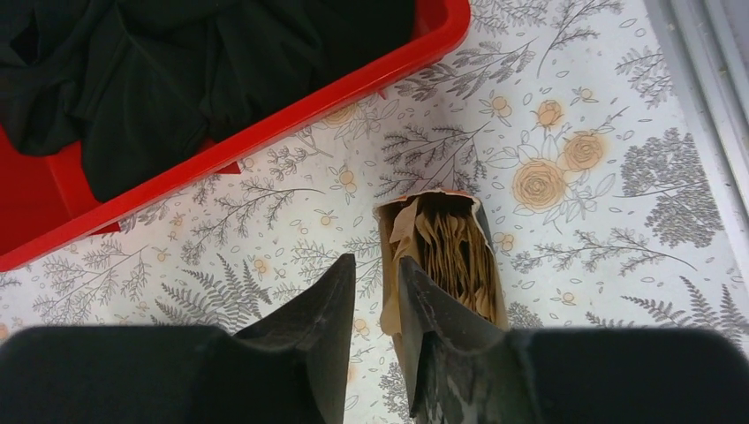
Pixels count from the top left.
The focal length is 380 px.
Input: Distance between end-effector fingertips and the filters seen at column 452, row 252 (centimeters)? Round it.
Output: 7 cm away.
